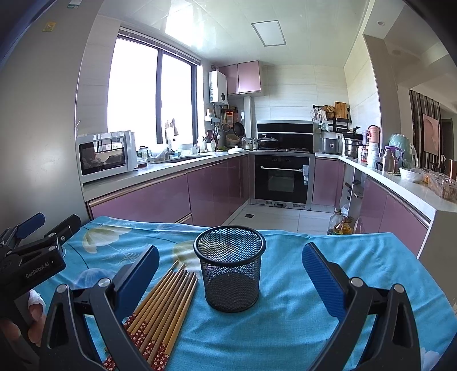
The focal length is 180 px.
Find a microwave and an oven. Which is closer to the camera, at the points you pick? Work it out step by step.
Microwave: at (103, 155), depth ~ 75.7 cm
Oven: at (284, 178), depth ~ 229.9 cm
Comparison: 75.7 < 229.9
Closer: microwave
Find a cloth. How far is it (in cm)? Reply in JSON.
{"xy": [284, 331], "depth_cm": 16.5}
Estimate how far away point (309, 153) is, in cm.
205.9
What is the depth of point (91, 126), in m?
0.91
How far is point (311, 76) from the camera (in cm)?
209.4
